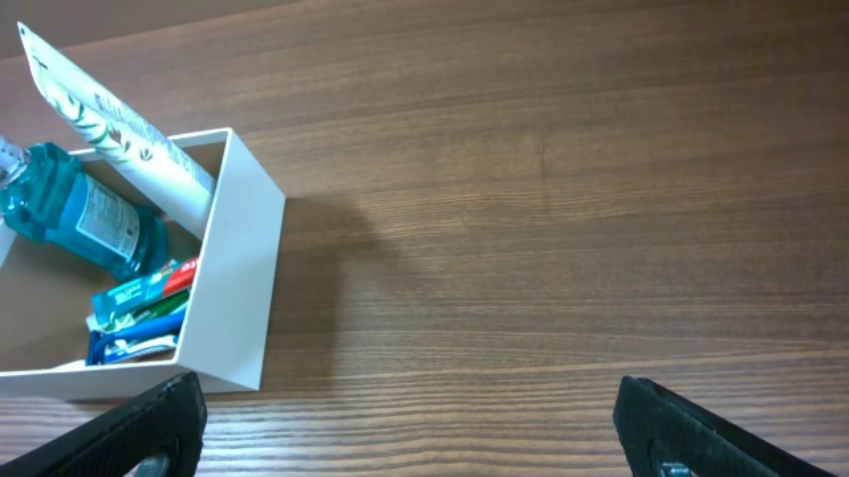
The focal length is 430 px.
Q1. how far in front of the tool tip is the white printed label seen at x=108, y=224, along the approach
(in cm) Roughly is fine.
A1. 25 cm.

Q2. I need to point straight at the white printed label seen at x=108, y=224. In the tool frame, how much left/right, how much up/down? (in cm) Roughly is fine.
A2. Left by 26 cm, down by 6 cm.

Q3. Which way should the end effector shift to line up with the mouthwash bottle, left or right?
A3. Left.

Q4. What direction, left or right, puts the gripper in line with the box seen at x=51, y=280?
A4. Left.

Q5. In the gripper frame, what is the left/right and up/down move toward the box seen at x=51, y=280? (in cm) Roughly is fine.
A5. Left by 31 cm, down by 11 cm.

